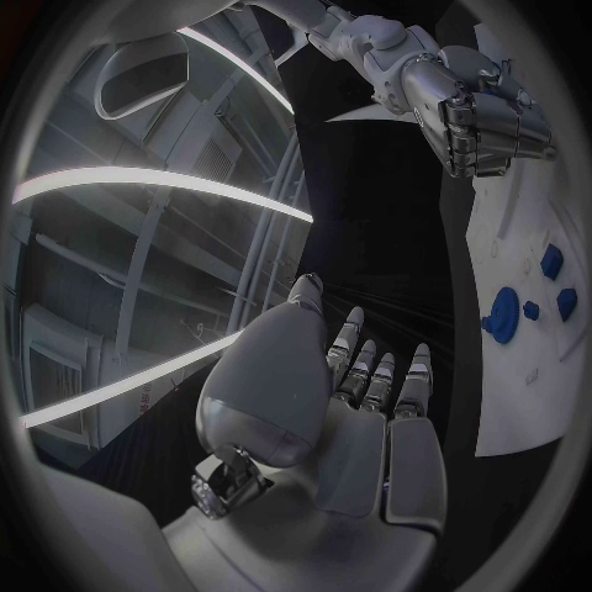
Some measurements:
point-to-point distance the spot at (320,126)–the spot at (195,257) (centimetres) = 200
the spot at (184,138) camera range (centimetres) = 163
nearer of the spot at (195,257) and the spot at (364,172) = spot at (364,172)
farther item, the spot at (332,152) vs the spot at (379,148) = spot at (332,152)
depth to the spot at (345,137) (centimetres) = 101
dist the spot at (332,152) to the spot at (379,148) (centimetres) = 41
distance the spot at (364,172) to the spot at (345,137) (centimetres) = 27
